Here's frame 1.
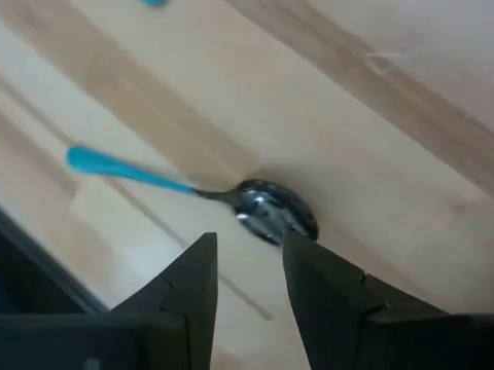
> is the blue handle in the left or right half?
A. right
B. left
B
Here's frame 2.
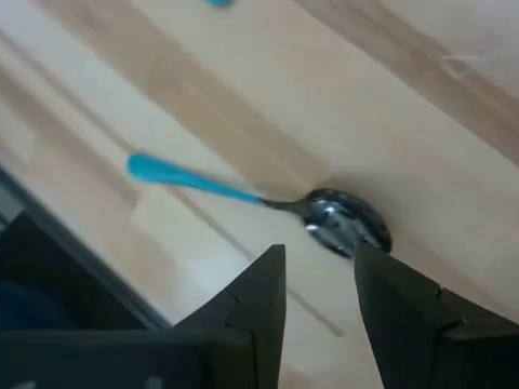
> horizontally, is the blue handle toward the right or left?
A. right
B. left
B
